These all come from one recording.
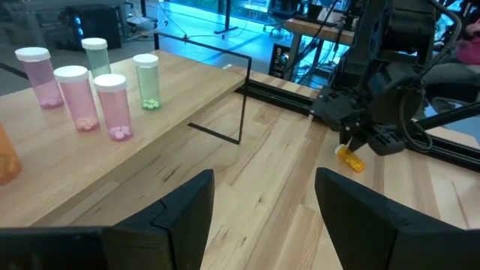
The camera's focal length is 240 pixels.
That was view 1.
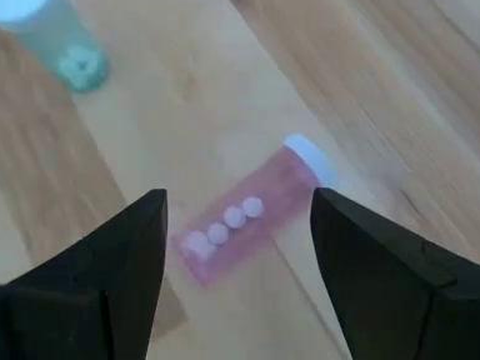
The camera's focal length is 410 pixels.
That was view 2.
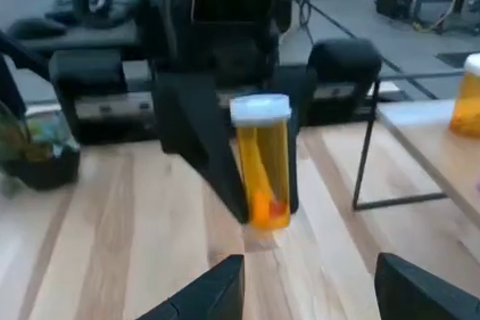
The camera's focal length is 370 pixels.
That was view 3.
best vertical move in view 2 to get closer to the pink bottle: down
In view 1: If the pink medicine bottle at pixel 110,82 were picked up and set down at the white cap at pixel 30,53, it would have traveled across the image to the left.
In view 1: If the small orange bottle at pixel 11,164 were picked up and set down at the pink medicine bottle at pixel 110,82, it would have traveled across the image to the right.
